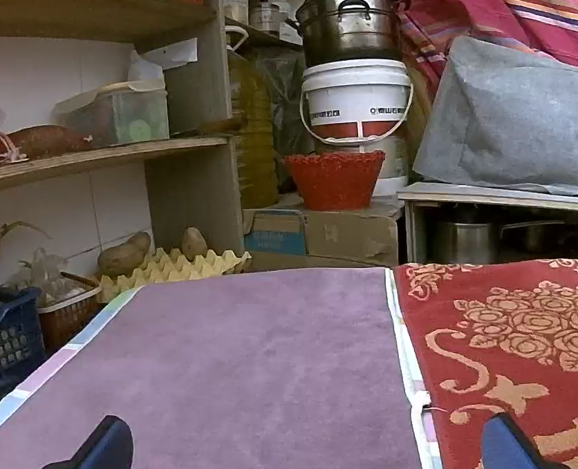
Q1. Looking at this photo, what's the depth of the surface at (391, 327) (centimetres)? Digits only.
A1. 40.1

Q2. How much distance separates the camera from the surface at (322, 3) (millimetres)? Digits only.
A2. 1028

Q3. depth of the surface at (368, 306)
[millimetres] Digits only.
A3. 453

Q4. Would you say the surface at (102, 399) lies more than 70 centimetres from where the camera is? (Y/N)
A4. N

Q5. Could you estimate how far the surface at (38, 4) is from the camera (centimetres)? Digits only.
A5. 55.7

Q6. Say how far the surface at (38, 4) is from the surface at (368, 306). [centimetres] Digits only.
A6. 71.0

